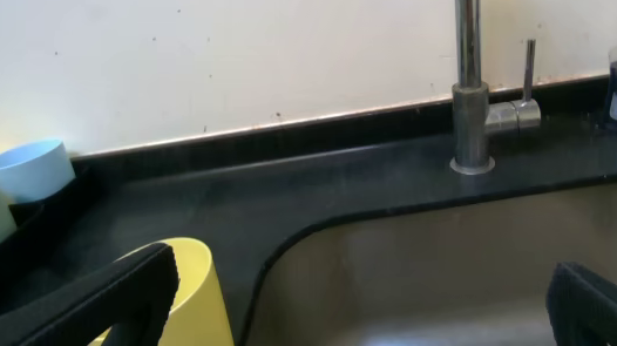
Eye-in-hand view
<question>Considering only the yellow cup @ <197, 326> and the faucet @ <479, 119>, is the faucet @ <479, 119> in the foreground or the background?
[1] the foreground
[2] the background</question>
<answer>[2] the background</answer>
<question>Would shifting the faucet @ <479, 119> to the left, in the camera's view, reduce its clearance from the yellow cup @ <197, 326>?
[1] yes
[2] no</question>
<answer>[1] yes</answer>
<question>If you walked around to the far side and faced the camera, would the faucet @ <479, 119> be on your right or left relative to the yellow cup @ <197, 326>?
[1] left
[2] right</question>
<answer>[1] left</answer>
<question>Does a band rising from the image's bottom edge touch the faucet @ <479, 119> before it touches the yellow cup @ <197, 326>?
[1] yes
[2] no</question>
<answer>[2] no</answer>
